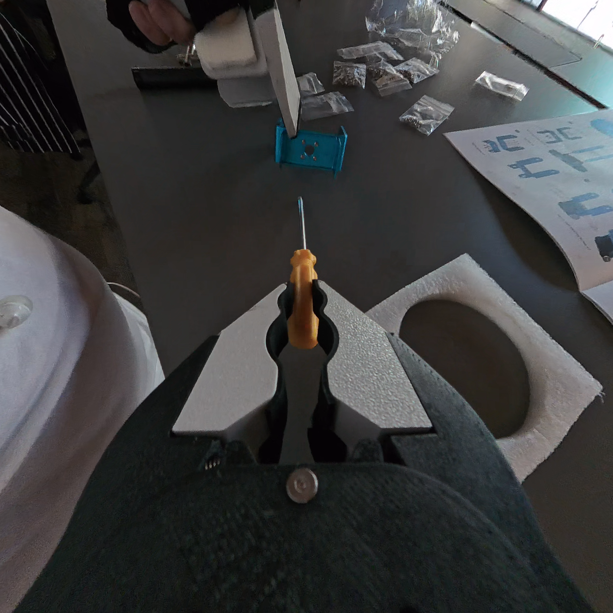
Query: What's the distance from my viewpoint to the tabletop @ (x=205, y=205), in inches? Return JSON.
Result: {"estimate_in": 8.3}
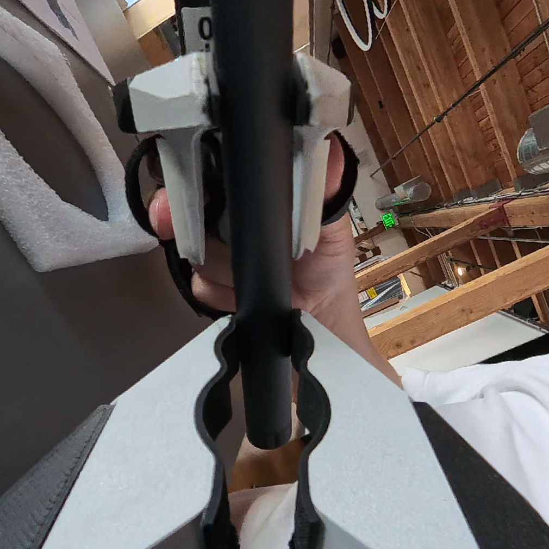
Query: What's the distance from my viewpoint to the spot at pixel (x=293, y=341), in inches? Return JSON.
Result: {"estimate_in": 5.1}
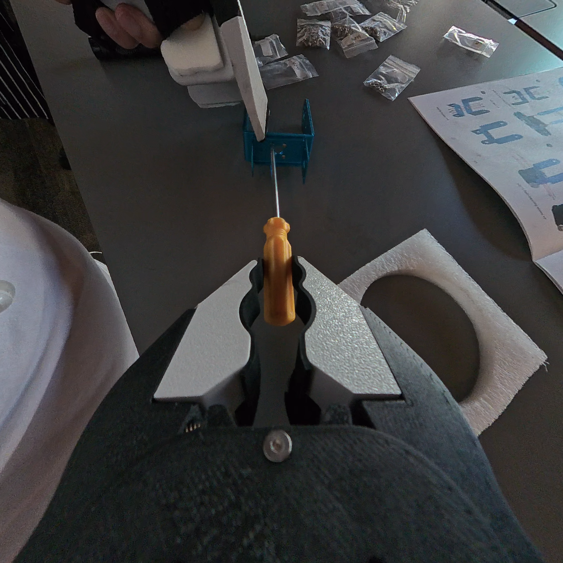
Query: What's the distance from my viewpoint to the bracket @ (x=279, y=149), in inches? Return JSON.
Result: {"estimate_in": 7.5}
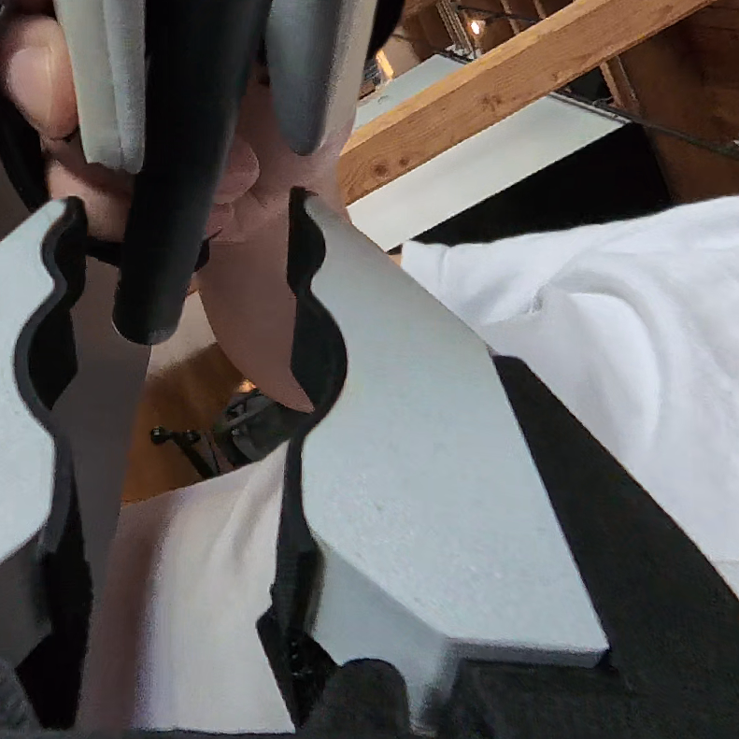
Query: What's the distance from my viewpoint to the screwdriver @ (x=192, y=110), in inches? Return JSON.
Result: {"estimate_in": 4.0}
